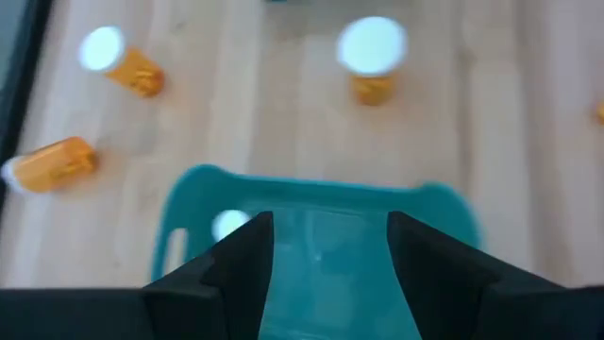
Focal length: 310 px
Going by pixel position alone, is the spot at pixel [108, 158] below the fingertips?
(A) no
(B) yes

(A) no

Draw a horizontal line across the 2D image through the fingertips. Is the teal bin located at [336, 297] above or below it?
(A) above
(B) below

(B) below

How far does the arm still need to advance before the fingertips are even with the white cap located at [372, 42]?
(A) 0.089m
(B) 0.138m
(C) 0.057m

(B) 0.138m

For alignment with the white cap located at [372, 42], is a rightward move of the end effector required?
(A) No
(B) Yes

(B) Yes

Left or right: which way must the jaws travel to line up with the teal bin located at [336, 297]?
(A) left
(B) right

(B) right

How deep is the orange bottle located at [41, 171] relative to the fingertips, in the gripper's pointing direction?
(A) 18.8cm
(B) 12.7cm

(A) 18.8cm

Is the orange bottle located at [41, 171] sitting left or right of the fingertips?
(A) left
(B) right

(A) left

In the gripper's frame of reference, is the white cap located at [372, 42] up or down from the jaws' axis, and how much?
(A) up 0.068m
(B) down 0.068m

(A) up 0.068m

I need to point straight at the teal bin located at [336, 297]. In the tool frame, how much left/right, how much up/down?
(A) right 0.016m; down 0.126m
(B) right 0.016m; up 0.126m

(A) right 0.016m; down 0.126m

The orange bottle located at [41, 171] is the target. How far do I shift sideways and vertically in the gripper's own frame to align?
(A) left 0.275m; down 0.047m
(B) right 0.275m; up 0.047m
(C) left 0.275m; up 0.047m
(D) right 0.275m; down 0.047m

(A) left 0.275m; down 0.047m

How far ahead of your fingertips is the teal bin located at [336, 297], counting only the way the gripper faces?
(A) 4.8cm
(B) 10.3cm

(B) 10.3cm

